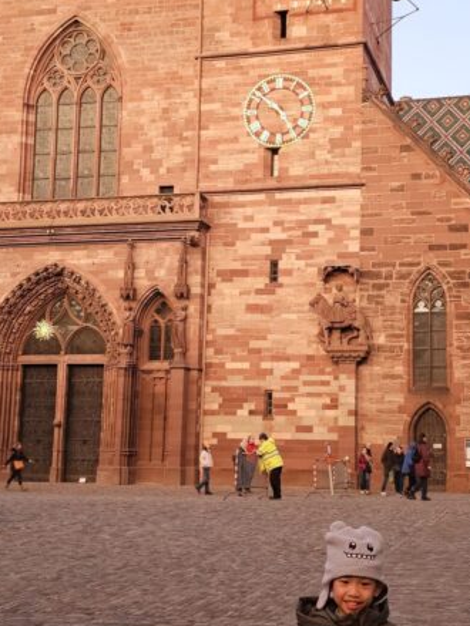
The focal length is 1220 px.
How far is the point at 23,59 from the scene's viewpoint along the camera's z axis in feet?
114

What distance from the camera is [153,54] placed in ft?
110

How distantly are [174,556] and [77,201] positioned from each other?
20.6m

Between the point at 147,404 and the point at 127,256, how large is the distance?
3882 millimetres

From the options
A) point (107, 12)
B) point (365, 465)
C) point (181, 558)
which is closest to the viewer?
point (181, 558)

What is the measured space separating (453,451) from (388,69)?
12.6 meters

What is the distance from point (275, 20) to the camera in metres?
32.5

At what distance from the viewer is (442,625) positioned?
831cm

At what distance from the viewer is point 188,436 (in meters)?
30.7

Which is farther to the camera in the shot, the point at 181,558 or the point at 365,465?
the point at 365,465

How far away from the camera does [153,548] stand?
46.2ft

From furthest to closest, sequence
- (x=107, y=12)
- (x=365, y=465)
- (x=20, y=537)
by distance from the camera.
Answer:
(x=107, y=12), (x=365, y=465), (x=20, y=537)

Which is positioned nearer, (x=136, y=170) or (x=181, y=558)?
(x=181, y=558)

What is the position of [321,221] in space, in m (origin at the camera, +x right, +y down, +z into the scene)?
(2.22, -2.36, 31.24)

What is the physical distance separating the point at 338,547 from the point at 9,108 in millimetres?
32773

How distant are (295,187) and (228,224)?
2.00m

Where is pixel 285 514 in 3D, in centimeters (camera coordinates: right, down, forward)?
(87, 344, 2081)

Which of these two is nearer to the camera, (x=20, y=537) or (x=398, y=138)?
(x=20, y=537)

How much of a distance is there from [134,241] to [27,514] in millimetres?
13180

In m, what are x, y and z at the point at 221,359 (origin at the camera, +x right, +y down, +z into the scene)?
(-0.34, 1.18, 31.13)

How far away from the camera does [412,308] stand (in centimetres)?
3018

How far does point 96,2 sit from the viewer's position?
3448 cm

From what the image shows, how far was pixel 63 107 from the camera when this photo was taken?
113 ft
